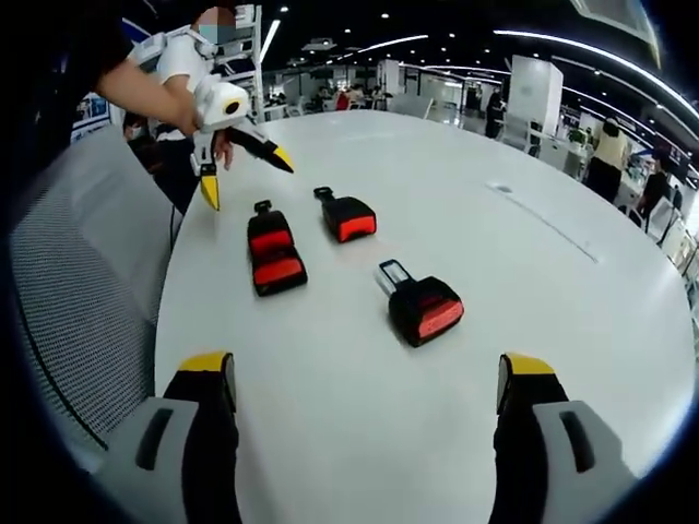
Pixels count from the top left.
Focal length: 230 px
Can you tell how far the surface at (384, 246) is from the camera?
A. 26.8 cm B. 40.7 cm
A. 26.8 cm
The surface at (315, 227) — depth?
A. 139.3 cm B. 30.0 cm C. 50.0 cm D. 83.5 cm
B. 30.0 cm
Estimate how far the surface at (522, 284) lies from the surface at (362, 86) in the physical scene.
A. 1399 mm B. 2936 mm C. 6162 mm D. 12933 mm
C. 6162 mm
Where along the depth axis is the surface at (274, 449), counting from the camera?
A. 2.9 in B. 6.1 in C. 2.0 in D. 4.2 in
D. 4.2 in
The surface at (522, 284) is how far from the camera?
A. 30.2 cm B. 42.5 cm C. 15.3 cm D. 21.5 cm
D. 21.5 cm
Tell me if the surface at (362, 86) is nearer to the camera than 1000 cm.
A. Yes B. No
A. Yes
